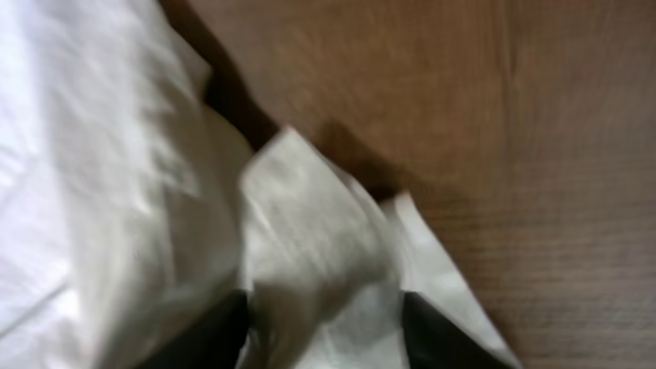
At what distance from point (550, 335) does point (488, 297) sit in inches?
0.97

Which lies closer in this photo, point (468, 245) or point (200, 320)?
point (200, 320)

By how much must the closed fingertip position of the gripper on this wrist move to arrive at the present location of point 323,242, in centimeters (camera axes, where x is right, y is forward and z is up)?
(0.0, 1.4, 1.6)

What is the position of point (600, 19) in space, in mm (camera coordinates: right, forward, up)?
(76, 91, 45)

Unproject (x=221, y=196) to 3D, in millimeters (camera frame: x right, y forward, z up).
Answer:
(-36, 116, -5)

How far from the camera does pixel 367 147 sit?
0.373 feet

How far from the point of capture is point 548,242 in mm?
108

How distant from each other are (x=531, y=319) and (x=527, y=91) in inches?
3.04

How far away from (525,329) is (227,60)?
14.2 cm

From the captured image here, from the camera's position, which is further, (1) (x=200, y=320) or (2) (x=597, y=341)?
(2) (x=597, y=341)

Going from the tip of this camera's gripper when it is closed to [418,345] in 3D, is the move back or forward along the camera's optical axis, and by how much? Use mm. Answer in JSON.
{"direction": "back", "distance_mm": 18}

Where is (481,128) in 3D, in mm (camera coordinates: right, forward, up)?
(49, 104, 17)

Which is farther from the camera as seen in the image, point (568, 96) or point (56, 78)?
point (56, 78)

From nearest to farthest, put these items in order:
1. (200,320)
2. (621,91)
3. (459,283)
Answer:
(200,320) < (621,91) < (459,283)

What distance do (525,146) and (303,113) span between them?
72 millimetres

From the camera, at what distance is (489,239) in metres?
0.112

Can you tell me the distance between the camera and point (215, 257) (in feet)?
0.384

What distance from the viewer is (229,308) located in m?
0.077

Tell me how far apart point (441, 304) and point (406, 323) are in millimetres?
34

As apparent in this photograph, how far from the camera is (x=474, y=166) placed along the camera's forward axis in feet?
0.352

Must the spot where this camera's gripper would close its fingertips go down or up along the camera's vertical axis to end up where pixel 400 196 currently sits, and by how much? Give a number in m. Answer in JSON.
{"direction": "up", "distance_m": 0.030}

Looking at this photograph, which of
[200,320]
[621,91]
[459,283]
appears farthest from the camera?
[459,283]

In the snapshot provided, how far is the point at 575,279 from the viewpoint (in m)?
0.108

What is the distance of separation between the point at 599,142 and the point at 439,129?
0.151 feet

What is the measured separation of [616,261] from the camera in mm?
104

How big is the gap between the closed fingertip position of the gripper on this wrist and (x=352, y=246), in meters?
0.022

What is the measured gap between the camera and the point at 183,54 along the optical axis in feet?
0.362
